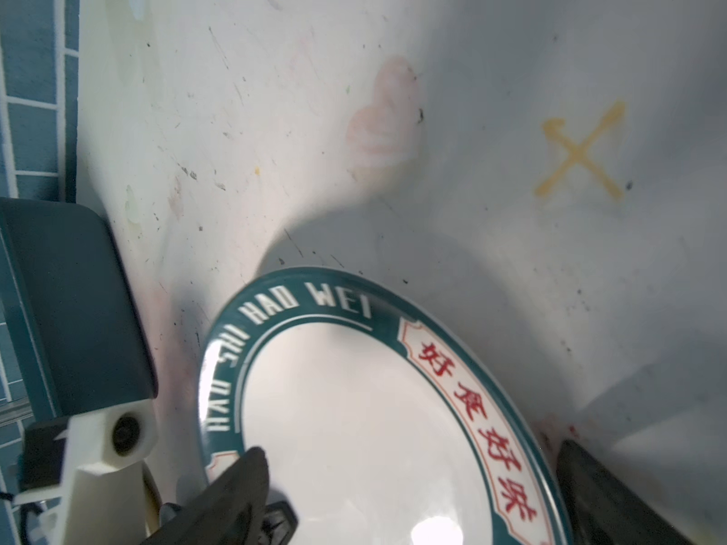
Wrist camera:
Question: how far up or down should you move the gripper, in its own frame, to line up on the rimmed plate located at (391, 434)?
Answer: Down by 0.023 m.

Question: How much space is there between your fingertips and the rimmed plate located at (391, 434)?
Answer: ~0.035 m.

